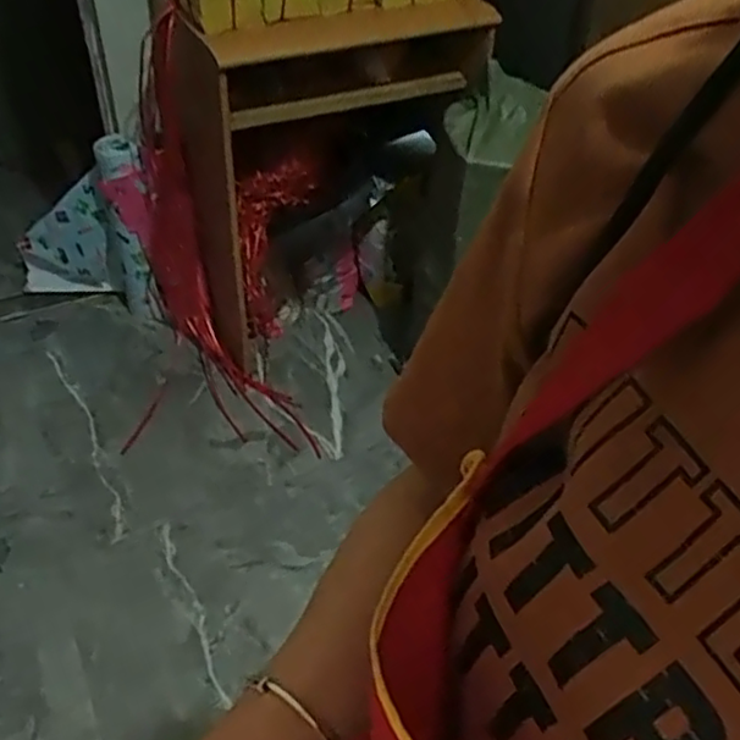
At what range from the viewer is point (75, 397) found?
186.6 cm

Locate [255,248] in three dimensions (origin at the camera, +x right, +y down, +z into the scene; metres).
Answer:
(-0.273, -0.291, 1.817)

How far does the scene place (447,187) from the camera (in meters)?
1.764

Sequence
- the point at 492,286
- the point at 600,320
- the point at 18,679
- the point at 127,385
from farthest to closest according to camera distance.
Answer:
the point at 127,385
the point at 18,679
the point at 492,286
the point at 600,320

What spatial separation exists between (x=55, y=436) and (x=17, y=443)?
84mm

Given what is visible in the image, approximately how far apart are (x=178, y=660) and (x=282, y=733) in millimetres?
1178

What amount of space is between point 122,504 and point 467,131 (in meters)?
1.083

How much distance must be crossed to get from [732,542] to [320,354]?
1.891m

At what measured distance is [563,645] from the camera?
0.202m

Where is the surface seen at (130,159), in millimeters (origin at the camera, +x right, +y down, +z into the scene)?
(-595, -522, 1878)

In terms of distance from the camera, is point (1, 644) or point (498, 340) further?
point (1, 644)

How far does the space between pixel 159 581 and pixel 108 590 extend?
10.1 centimetres

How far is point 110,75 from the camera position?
2056mm

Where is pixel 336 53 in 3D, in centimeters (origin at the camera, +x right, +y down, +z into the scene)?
(-6.8, -64.0, 153.3)

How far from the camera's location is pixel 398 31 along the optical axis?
1.598 metres

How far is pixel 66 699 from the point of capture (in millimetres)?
1349

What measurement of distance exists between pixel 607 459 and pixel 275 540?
1.483 metres

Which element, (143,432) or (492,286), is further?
(143,432)

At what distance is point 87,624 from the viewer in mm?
1470

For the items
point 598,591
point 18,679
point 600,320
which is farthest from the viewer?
point 18,679

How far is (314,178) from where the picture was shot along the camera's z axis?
5.894 ft

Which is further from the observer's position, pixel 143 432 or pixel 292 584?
pixel 143 432

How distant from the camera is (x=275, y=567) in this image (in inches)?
61.28
